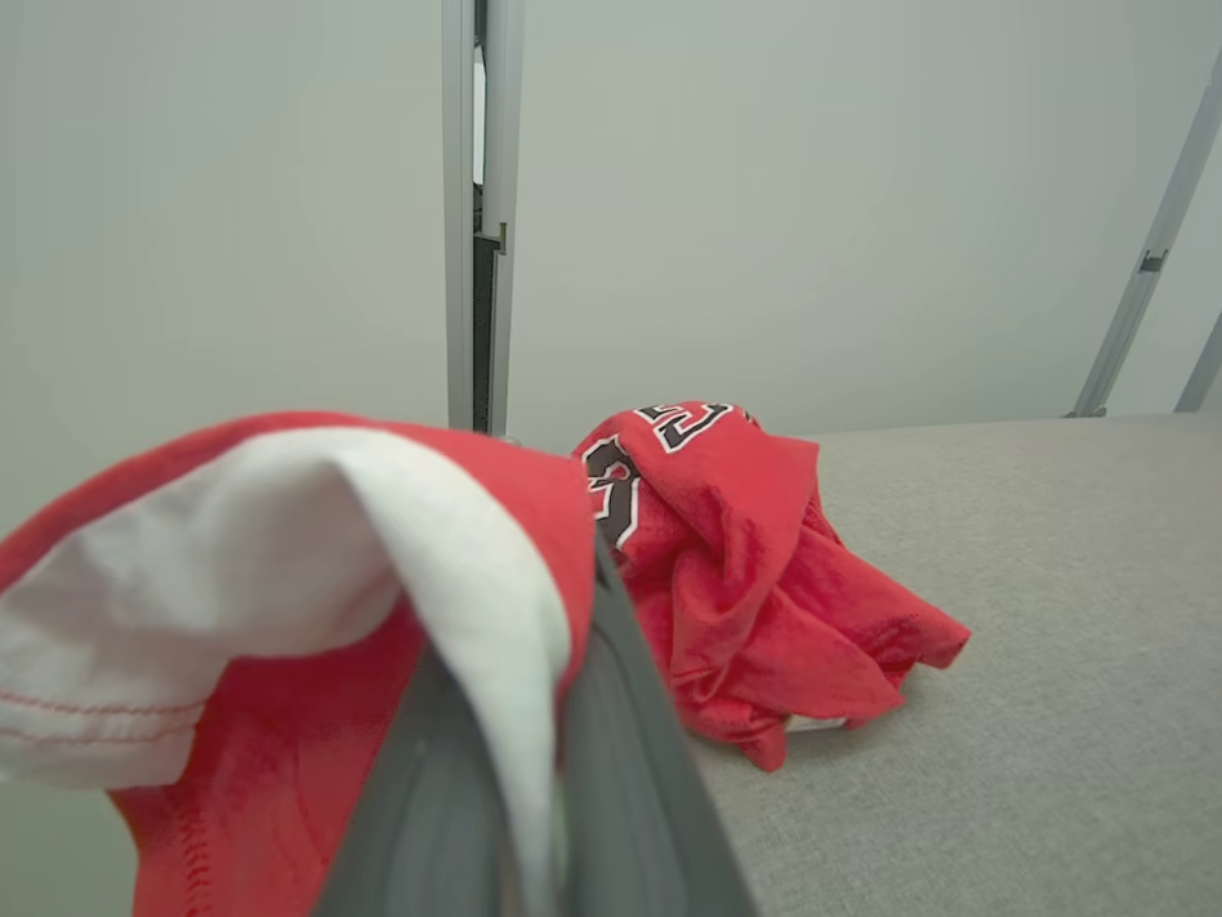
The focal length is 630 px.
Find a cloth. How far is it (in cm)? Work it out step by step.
Position in the image: (789, 636)
Endpoints: (613, 416), (863, 721)
Span in the image = sqrt((863 - 613)**2 + (721 - 416)**2) = 394 px
Real span ~ 16.5 cm
Distance = focal length * real span / span in the image = 630 * 16.5 / 394 = 26.4 cm
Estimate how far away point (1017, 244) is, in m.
0.89
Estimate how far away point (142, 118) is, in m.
0.54
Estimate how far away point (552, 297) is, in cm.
73.5
